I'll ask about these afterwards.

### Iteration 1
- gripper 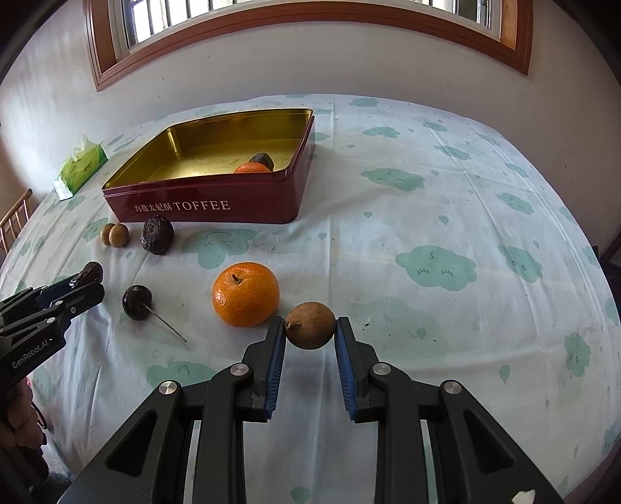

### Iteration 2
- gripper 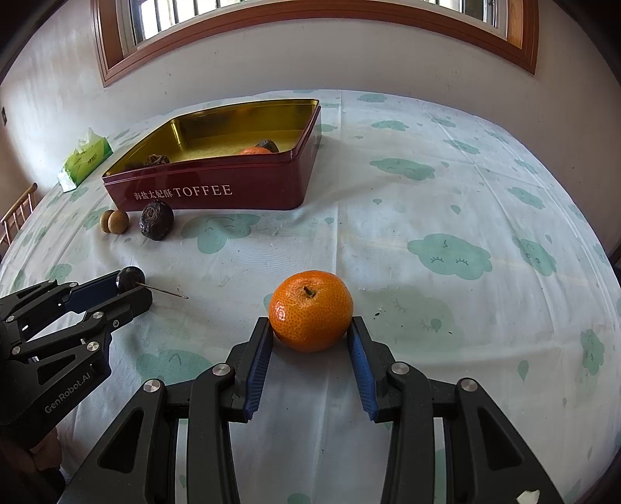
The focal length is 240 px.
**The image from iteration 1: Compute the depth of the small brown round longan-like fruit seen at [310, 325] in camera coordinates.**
10.7 centimetres.

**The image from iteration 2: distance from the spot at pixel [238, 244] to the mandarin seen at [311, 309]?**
9.3 centimetres.

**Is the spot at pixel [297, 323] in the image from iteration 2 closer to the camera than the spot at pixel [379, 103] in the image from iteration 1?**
Yes.

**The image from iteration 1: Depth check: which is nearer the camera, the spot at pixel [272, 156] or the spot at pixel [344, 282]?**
The spot at pixel [344, 282].

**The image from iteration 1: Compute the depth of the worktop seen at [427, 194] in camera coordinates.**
22.8 centimetres.

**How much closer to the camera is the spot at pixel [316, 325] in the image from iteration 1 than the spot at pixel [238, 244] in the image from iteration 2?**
6.2 centimetres.

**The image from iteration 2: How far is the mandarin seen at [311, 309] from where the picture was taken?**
10.3 centimetres.

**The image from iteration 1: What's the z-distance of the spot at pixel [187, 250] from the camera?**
19.0 centimetres.

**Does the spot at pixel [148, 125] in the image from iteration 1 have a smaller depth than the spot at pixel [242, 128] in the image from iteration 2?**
No.

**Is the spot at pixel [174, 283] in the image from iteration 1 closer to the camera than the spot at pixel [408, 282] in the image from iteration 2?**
No.

